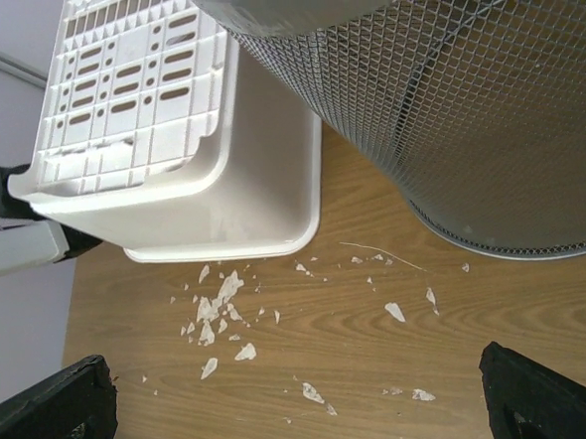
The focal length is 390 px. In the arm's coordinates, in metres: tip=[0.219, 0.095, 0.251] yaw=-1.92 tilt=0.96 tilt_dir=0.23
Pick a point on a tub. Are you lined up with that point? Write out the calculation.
Tub: at (136, 99)
Spot straight below the gripper: (508, 360)
Gap right in the picture ≈ -0.261 m
Gap up in the picture ≈ 0.248 m
Picture right, in the arm's axes = (cos(yaw), sin(yaw)) = (cos(-1.92), sin(-1.92)) = (-0.342, -0.940)
Picture up, in the arm's axes = (-sin(yaw), cos(yaw)) = (0.940, -0.342)
Move = gap right × picture right + gap up × picture up = -0.261 × (-0.342, -0.940) + 0.248 × (0.940, -0.342) = (0.322, 0.161) m
Target = tip + move = (0.219, 0.095) + (0.322, 0.161) = (0.541, 0.256) m
Length of the move = √(0.322² + 0.161²) = 0.360 m
Lined up (within 0.02 m)? 0.360 ≥ 0.02, so no
